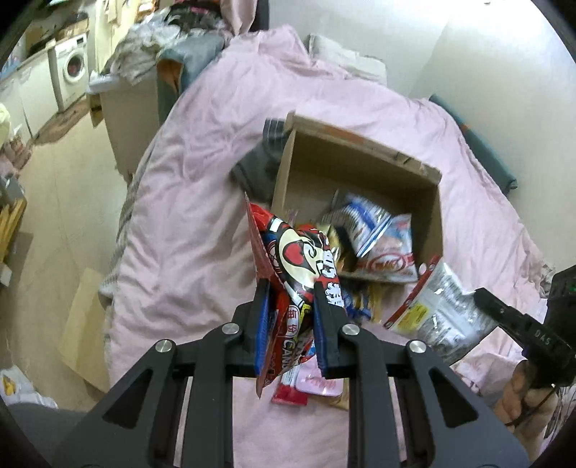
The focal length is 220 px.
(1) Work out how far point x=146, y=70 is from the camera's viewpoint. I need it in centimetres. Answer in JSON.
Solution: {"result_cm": 44.1}
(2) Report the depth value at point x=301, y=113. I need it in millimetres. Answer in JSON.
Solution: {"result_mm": 605}
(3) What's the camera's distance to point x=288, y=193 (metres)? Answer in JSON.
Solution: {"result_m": 0.368}
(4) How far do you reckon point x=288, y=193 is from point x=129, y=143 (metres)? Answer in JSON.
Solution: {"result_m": 0.758}
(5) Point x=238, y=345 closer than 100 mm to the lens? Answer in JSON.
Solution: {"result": true}
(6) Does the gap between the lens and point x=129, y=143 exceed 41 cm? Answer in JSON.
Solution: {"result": true}
